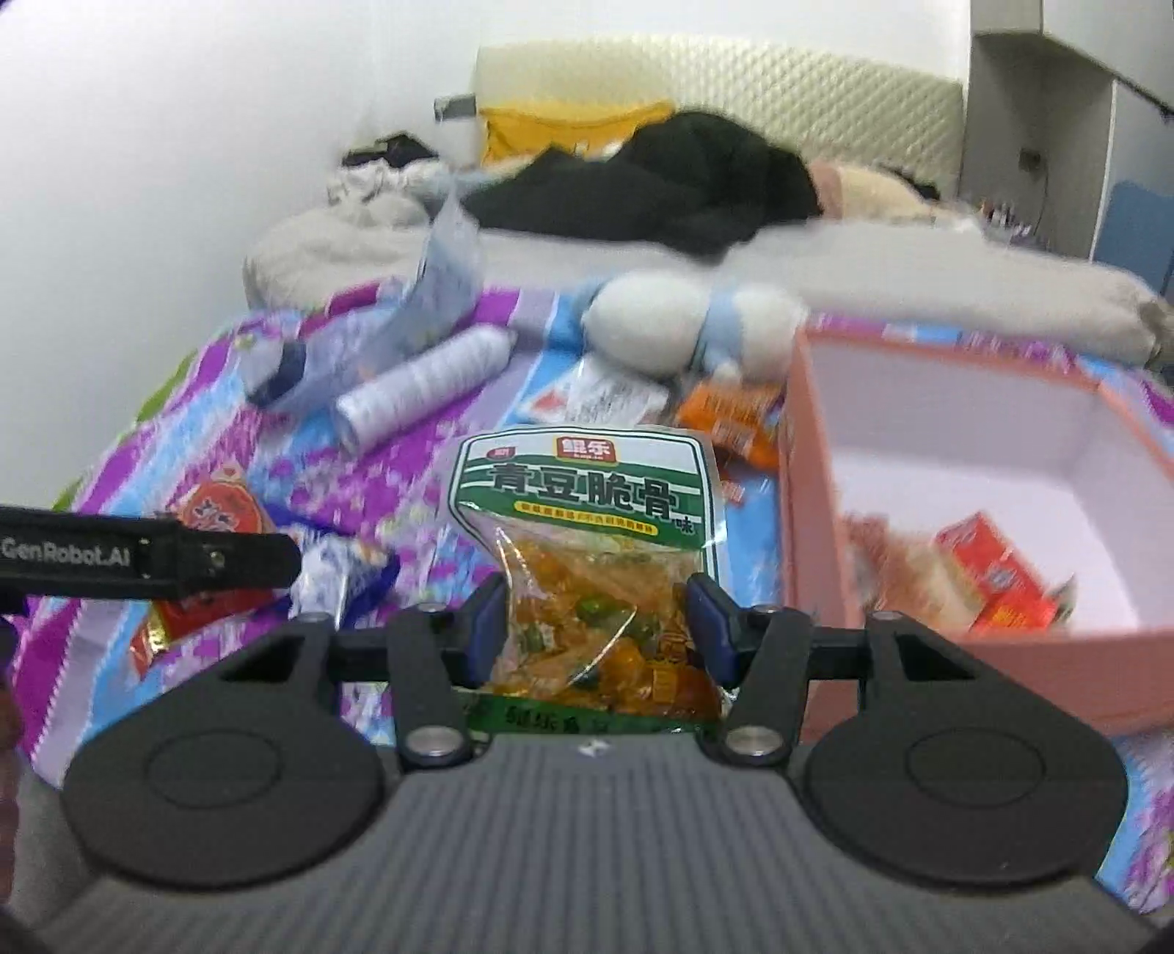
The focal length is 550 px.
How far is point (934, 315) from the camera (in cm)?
60.2
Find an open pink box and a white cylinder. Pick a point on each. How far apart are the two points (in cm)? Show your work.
Open pink box: pixel (976, 456), depth ≈ 43.7 cm
White cylinder: pixel (422, 382), depth ≈ 51.5 cm
Offset in the image plane ≈ 54.3 cm
Depth offset = 51.5 − 43.7 = 7.8 cm
Distance = √(offset in the image plane² + depth offset²) = √(54.3² + 7.8²) = 54.9 cm
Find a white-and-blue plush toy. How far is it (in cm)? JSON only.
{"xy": [682, 323], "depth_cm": 51.4}
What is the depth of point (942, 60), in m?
1.326
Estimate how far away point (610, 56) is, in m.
1.533
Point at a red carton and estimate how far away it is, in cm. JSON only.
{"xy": [998, 573], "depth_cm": 30.5}
